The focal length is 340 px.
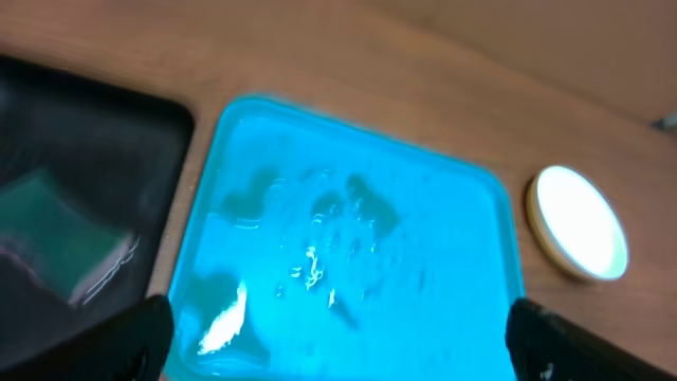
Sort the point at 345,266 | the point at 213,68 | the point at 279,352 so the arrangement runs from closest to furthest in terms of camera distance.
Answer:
the point at 279,352
the point at 345,266
the point at 213,68

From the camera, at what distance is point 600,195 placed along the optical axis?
24.67 inches

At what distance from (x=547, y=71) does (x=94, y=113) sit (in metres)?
0.784

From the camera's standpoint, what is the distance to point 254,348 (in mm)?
305

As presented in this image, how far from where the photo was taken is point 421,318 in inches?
15.01

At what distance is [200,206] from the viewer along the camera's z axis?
33.2 centimetres

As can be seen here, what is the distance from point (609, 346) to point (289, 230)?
0.315 metres

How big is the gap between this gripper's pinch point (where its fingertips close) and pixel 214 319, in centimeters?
24.7

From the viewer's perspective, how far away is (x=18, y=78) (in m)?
0.307

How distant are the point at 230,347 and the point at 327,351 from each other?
91 mm

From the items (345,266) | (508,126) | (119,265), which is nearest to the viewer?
(119,265)

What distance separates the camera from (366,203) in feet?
1.359

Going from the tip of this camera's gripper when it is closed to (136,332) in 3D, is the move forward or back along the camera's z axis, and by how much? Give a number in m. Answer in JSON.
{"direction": "back", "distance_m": 0.017}

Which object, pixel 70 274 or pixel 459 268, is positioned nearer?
pixel 70 274

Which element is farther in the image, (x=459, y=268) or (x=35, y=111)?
(x=459, y=268)

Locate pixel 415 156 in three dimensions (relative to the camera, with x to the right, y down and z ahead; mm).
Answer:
(103, -49, 469)

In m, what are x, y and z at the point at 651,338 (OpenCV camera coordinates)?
(0.476, 0.224, 0.521)

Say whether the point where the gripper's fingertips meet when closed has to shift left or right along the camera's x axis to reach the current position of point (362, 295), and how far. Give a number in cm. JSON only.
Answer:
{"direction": "right", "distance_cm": 2.5}

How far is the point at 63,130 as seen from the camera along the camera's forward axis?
31.5cm

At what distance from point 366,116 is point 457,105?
188mm

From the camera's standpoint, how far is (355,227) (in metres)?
0.395

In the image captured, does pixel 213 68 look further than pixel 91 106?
Yes

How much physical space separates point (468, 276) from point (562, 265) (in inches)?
6.91

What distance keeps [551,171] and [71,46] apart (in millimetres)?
666

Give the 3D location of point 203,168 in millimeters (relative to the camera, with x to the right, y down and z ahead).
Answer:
(-139, -23, 349)

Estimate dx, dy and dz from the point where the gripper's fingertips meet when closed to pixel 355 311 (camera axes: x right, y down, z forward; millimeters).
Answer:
(17, 90, 260)

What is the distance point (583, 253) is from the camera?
523mm
